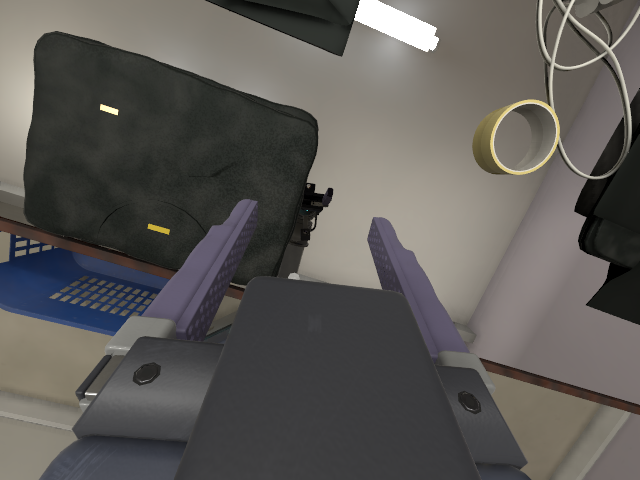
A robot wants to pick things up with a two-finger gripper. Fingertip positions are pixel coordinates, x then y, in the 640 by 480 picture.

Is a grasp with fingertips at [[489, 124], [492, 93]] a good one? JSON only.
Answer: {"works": false, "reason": "finger_hits_object"}

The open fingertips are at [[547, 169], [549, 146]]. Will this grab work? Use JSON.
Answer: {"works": false, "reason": "finger_hits_object"}

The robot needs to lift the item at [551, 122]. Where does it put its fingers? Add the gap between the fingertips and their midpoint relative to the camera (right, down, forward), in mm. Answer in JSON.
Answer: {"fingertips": [[515, 160], [515, 182]], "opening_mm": 28, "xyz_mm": [252, -88, 342]}

